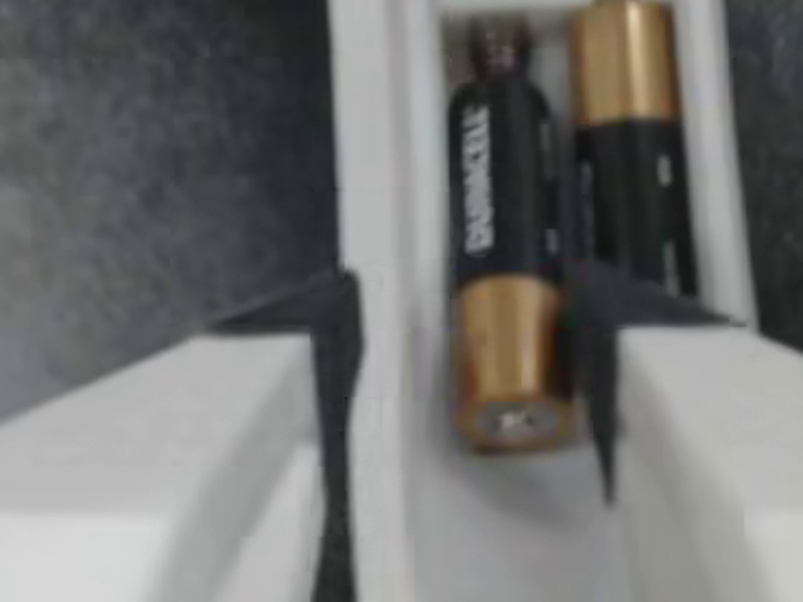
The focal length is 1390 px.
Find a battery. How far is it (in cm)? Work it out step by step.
Position in the image: (631, 162)
Edge pixels: (574, 154), (681, 143)
Size in the image = sqrt((681 - 574)^2 + (154 - 143)^2) = 108 px
Physical size ≈ 1.3 cm
Distance = focal length * physical size / size in the image = 1390 * 1.3 / 108 = 16.7 cm
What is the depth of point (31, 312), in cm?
19.5
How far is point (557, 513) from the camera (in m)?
0.164
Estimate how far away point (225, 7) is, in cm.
20.4
